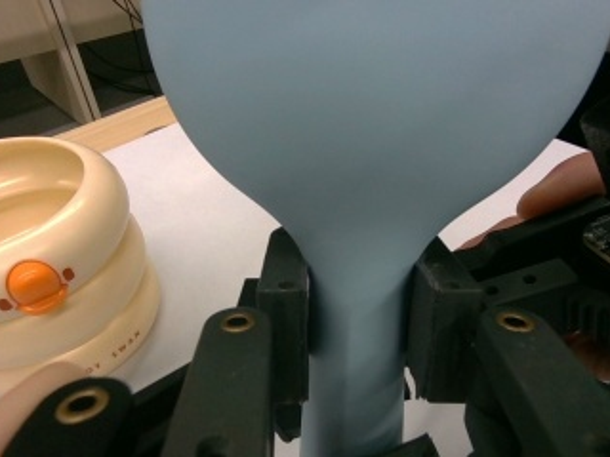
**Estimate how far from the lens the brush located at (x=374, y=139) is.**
Close to 67 mm.

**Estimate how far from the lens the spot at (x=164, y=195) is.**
Close to 336 mm.

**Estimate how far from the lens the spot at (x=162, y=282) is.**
Close to 271 mm.

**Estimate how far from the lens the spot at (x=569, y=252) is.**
Close to 122 mm.

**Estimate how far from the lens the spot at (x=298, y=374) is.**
Close to 81 mm.

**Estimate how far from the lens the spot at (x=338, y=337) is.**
Close to 86 mm.

